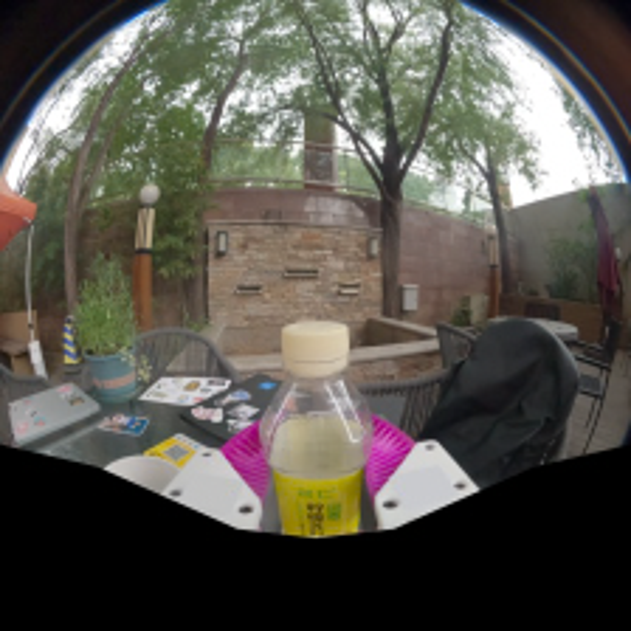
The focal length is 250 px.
Q1. What's the range from the camera to the surface at x=435, y=297, in m?
A1. About 4.08 metres.

Q2. Estimate the camera's range to the surface at x=184, y=297. (in m)
A2. About 2.74 metres.

Q3. Locate a brick structure and estimate the distance from the camera (m).
A3. x=288, y=269, 3.30 metres

